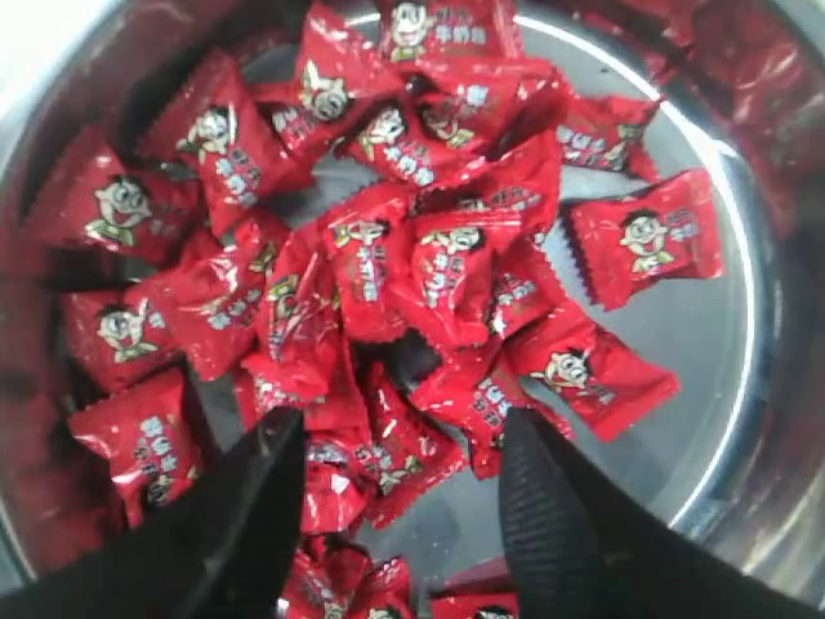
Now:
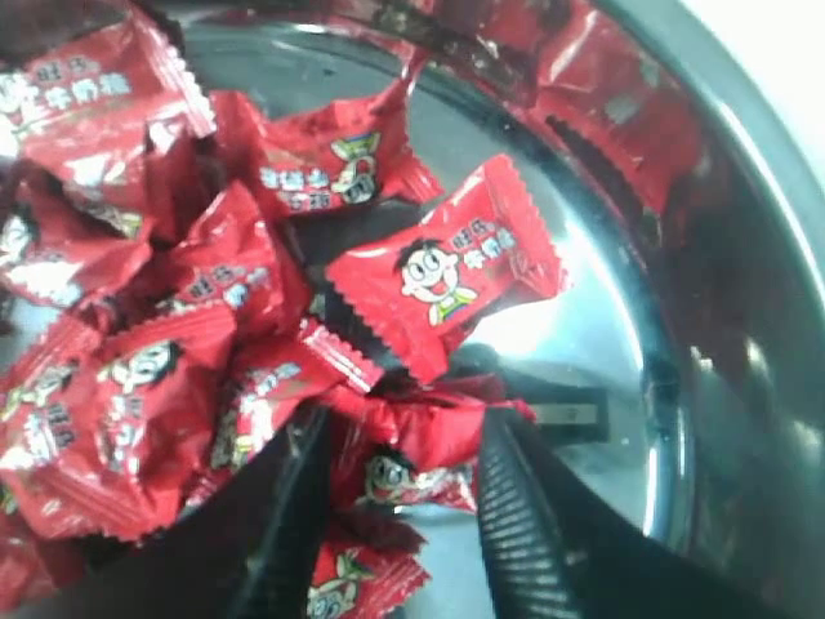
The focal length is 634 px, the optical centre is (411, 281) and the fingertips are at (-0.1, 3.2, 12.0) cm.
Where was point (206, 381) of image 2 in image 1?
[494, 261]
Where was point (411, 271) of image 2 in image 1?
[633, 229]
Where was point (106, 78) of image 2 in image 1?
[475, 29]
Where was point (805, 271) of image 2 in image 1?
out of view
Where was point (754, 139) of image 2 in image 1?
out of view
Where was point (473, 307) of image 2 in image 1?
[664, 268]
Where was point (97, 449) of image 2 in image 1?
[419, 287]
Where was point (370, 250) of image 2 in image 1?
[608, 205]
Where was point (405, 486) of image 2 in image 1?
[577, 384]
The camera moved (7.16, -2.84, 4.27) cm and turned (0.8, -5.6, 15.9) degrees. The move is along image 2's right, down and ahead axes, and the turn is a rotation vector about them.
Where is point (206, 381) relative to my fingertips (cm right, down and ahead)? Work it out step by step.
In image 1: (494, 261)
Lens distortion: small
With the camera's turn undone = (494, 261) rotated by (-0.8, 5.6, -15.9) degrees = (550, 239)
Shift in x = 550 - 206 = 344 px
Pixels from centre = 550 - 411 = 139 px
Depth = (focal length × move right - pixels from centre × move ahead) / shift = (634 × 7.16 - 139 × 4.27) / 344 = (4539.44 - 593.53) / 344 = 3945.91 / 344 = 11.5 cm
Right of the camera = (x - centre x) × depth / focal length = (206 - 411) × 11.5 / 634 = -3.7 cm
Down from the camera = (y - centre y) × depth / focal length = (381 - 281) × 11.5 / 634 = 1.8 cm
Offset = (right, down, depth) - fingertips = (-3.7, 1.8, 11.5) - (-0.1, 3.2, 12.0) = (-3.6, -1.4, -0.5) cm
Between the fingers? maybe
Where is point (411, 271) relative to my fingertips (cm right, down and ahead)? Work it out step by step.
In image 1: (633, 229)
Lens distortion: small
With the camera's turn undone = (633, 229) rotated by (-0.8, 5.6, -15.9) degrees = (681, 166)
Shift in x = 681 - 411 = 270 px
Pixels from centre = 681 - 411 = 270 px
Depth = (focal length × move right - pixels from centre × move ahead) / shift = (634 × 7.16 - 270 × 4.27) / 270 = (4539.44 - 1152.9) / 270 = 3386.54 / 270 = 12.5 cm
Right of the camera = (x - centre x) × depth / focal length = (411 - 411) × 12.5 / 634 = 0.0 cm
Down from the camera = (y - centre y) × depth / focal length = (271 - 281) × 12.5 / 634 = -0.2 cm
Offset = (right, down, depth) - fingertips = (0.0, -0.2, 12.5) - (-0.1, 3.2, 12.0) = (0.1, -3.4, 0.5) cm
Between the fingers? no
